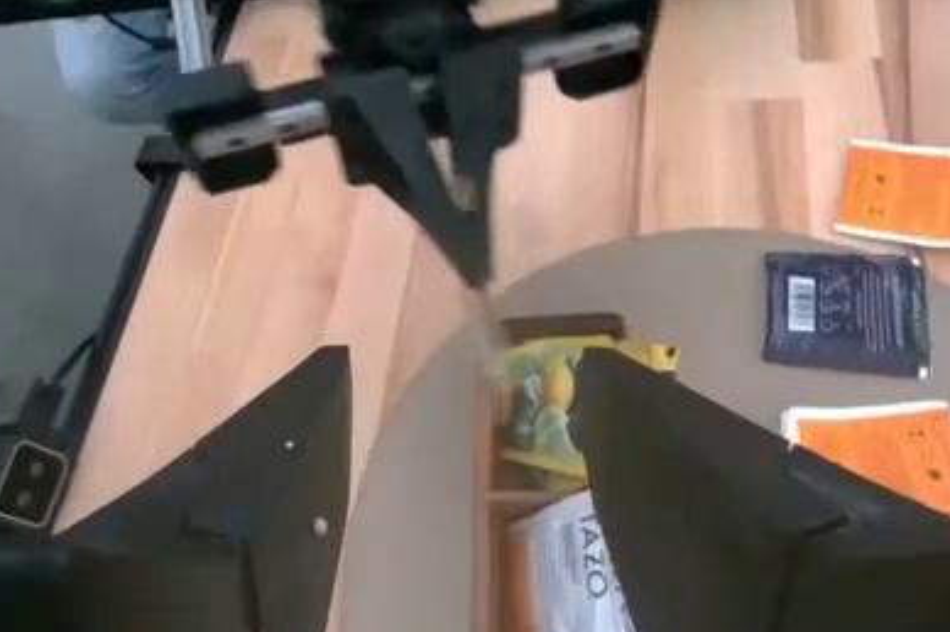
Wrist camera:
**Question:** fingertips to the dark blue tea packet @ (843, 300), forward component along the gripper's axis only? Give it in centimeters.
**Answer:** Roughly 28 cm ahead of the tips.

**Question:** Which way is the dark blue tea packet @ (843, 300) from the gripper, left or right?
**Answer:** Right for the dark blue tea packet @ (843, 300).

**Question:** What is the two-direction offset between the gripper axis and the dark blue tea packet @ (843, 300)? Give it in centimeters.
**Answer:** It's 22 cm right and 12 cm down in the gripper's frame.

